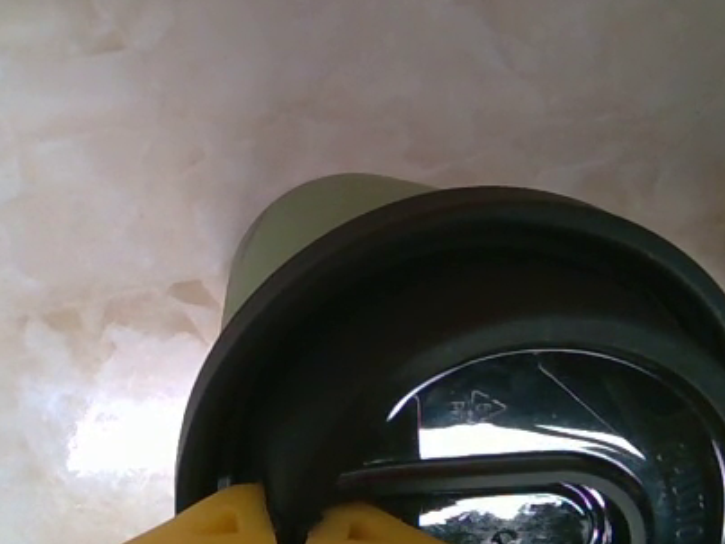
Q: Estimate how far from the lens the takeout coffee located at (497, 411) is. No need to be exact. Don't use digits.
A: ninety-four millimetres
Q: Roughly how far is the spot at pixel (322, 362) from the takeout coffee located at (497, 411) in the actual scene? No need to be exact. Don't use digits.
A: twenty-four millimetres
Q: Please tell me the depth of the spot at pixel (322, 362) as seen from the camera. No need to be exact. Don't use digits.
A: eighty-eight millimetres
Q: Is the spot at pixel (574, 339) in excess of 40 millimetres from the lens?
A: yes
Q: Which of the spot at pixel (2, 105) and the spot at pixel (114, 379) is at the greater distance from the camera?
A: the spot at pixel (114, 379)
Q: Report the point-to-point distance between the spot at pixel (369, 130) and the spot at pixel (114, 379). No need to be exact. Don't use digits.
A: one hundred two millimetres
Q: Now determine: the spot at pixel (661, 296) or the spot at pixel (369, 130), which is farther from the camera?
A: the spot at pixel (369, 130)
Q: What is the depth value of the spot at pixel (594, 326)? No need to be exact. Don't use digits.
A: eighty-eight millimetres
